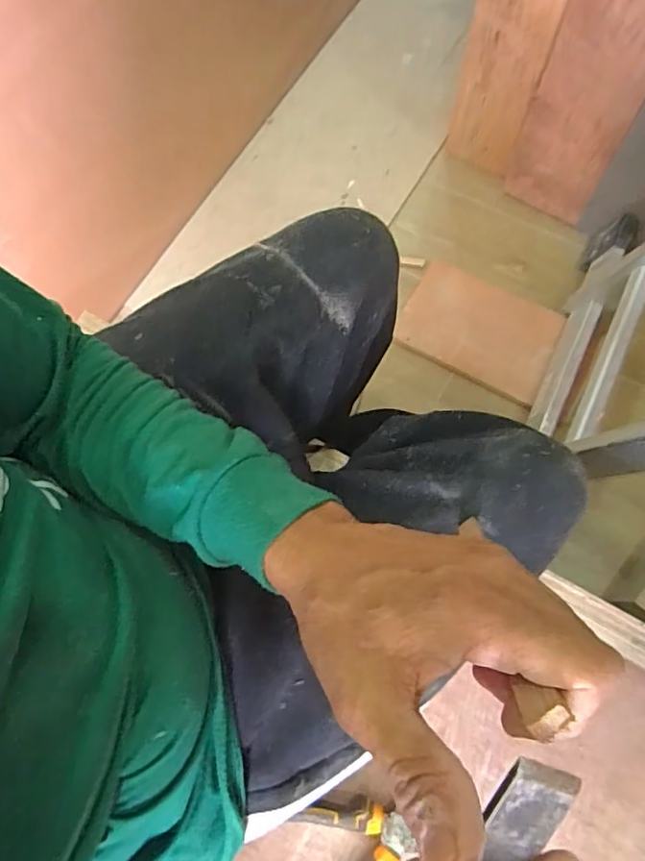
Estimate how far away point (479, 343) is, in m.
0.991
